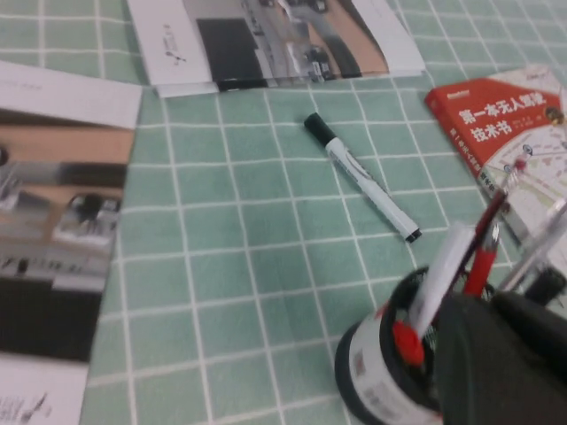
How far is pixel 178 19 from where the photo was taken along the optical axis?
0.519 m

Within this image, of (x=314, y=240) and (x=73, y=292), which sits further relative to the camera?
(x=314, y=240)

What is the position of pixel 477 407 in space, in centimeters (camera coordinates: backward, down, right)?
(-7.2, 2.5, 2.6)

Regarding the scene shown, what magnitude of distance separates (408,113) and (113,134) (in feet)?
0.952

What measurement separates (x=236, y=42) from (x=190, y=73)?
0.215ft

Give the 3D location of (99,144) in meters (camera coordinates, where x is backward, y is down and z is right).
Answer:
(-0.437, -0.061, -0.145)

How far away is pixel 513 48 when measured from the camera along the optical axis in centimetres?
65.2

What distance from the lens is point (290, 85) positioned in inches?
20.67

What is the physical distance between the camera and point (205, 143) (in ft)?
1.531

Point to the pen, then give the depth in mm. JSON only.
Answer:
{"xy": [362, 177], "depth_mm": 484}

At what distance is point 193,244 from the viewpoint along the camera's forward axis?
1.367ft

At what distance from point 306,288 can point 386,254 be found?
0.081 m

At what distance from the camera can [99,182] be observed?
420 mm

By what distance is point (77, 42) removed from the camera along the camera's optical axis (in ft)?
1.592

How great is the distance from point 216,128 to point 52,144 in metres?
0.135

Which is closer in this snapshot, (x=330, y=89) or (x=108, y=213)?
(x=108, y=213)

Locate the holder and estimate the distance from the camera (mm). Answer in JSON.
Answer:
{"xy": [376, 373], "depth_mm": 333}

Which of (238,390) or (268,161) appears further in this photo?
(268,161)

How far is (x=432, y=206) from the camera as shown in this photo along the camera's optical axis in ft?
1.626
